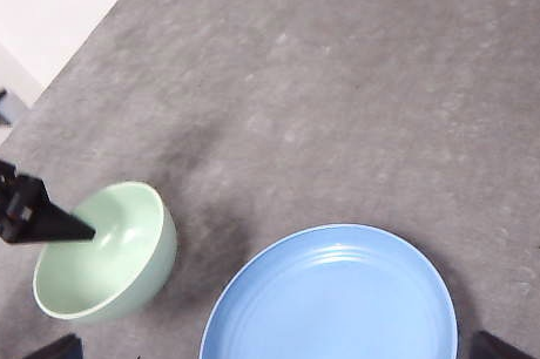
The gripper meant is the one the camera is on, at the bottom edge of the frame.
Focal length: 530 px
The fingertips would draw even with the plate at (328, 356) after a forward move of 0.23 m.
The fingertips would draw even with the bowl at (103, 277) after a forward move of 0.35 m.
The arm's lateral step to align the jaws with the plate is 0.04 m to the right.
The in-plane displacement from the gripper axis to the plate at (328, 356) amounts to 0.04 m to the right and 0.17 m down.
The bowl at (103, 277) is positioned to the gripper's left.
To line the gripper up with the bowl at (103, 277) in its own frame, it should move 0.17 m to the left and 0.16 m down.
